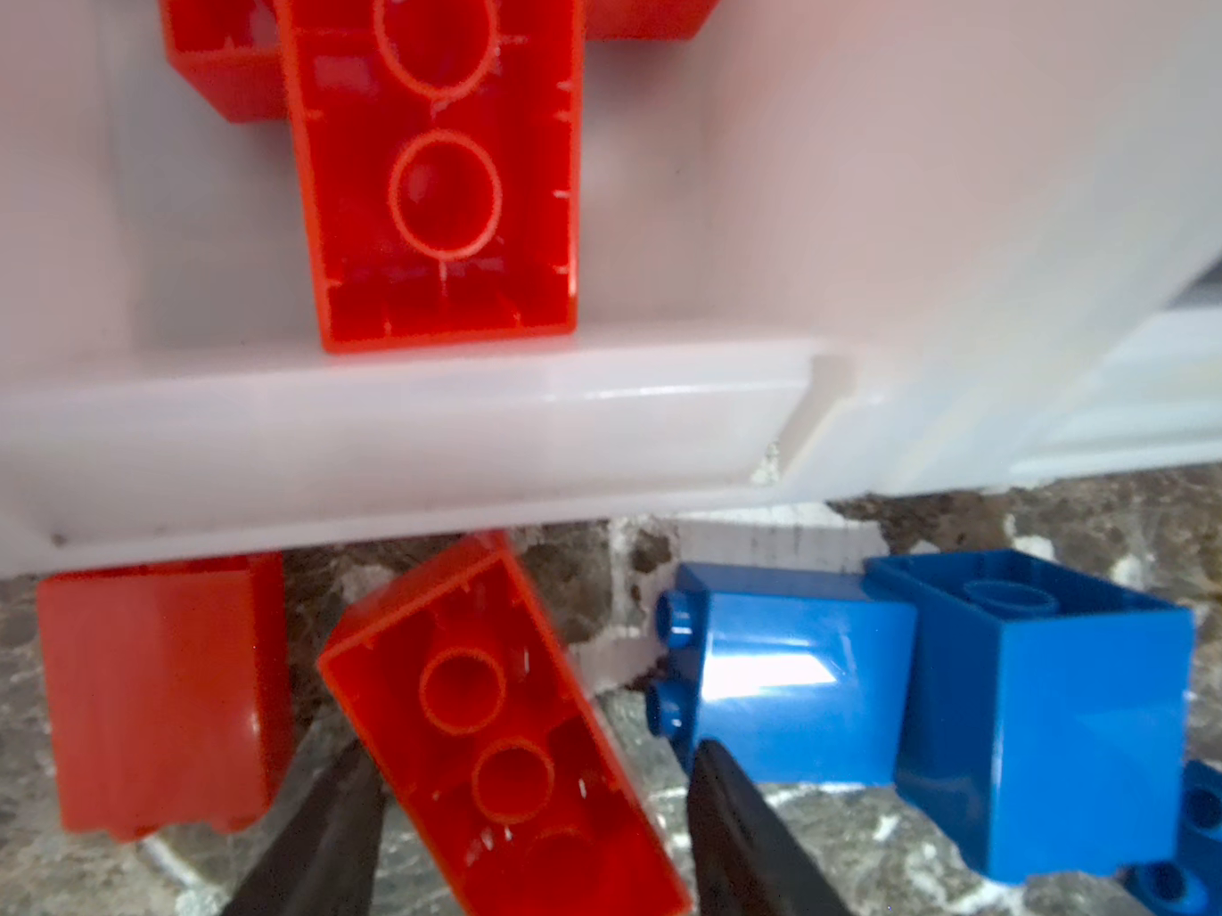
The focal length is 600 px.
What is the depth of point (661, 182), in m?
0.105
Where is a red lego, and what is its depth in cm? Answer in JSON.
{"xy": [448, 675], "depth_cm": 9.0}
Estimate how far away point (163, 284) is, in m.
0.100
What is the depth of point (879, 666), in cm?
10.5
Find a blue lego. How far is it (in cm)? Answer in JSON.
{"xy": [1048, 683], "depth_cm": 9.0}
